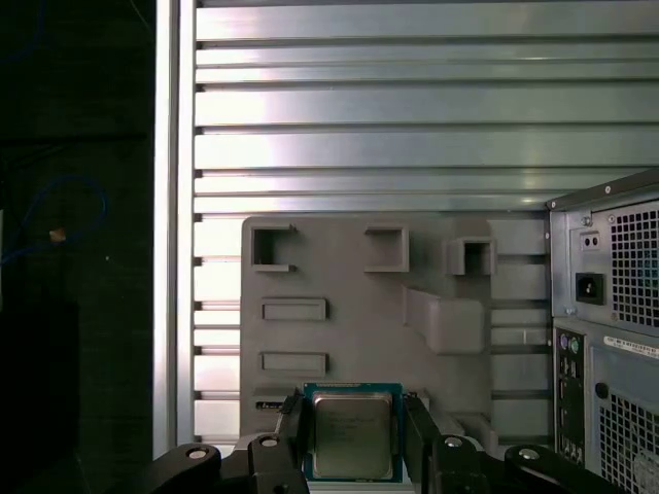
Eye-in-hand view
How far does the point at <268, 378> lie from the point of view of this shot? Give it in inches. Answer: Measured from the camera, the point at <268, 378> is 13.9 inches away.
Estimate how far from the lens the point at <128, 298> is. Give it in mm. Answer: The distance between the lens and the point at <128, 298> is 1215 millimeters.
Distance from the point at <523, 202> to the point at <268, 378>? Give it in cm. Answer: The segment joining the point at <268, 378> and the point at <523, 202> has a length of 27.4 centimeters.
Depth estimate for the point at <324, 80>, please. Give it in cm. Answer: The z-distance from the camera to the point at <324, 80> is 37.0 centimeters.
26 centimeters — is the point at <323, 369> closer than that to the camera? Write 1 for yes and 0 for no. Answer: 0
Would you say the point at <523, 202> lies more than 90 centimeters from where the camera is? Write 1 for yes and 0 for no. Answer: 0
